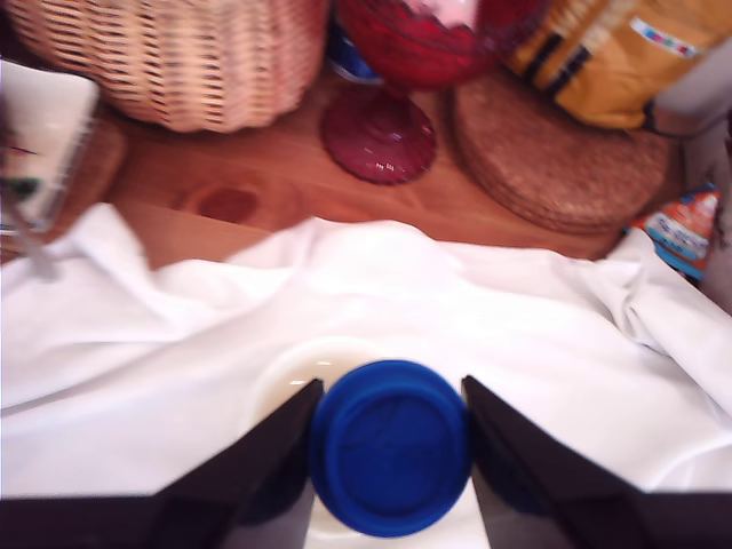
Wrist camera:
So how far away from us is the spot at pixel (475,145) in this picture? Measure in inches.
Answer:
20.2 in
Depth to the spot at pixel (622,225), please. Measure in inches.
Answer:
21.1 in
Guess how far the spot at pixel (333,432) is from the lens. Measure in inches.
Answer:
4.0 in
Depth reading at the spot at pixel (660,173)? Measure in inches.
Answer:
21.6 in
Range to the spot at pixel (436,213)? Measure in inches.
Answer:
19.2 in
I want to know how far the spot at pixel (366,187) is from the spot at pixel (436,213). Measure in inches.
Answer:
2.8 in
How much greater is the camera distance to the spot at pixel (366,187) than to the spot at pixel (410,406)? Measure in inches.
Answer:
14.8 in
So how far is the spot at pixel (475,145) from the spot at pixel (622,225)? Measure in inches.
Answer:
6.9 in
